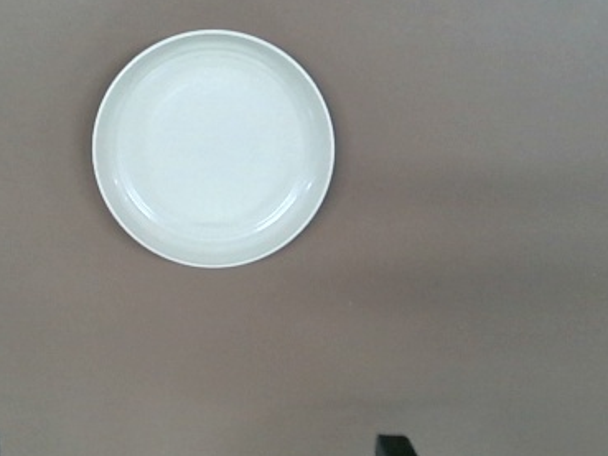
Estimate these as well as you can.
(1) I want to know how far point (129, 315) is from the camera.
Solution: 57.6cm
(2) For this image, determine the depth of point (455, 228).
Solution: 59.5cm
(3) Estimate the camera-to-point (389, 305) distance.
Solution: 60.9cm
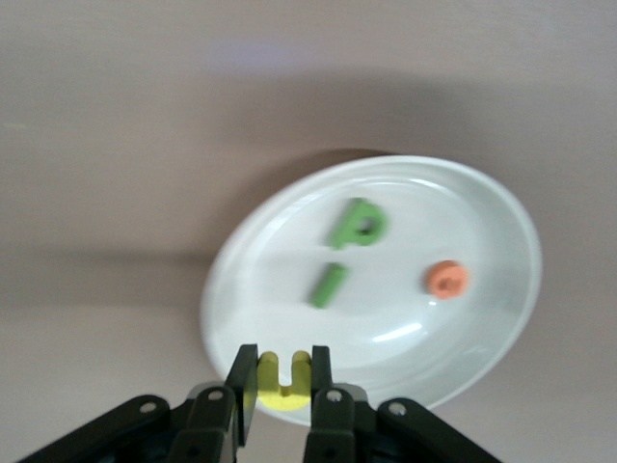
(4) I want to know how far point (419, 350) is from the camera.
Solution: 26.9cm
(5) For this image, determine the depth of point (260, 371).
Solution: 14.9cm
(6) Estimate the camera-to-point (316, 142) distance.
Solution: 19.5cm
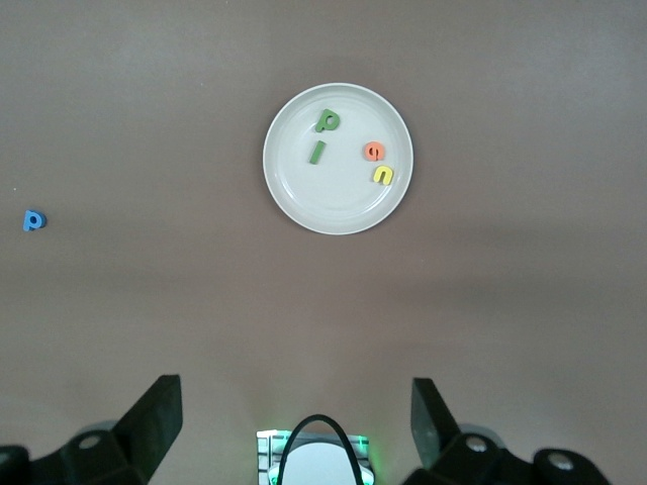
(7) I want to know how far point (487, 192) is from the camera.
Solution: 54.8cm
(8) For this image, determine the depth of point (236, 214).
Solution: 57.0cm
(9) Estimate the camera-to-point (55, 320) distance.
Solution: 63.2cm
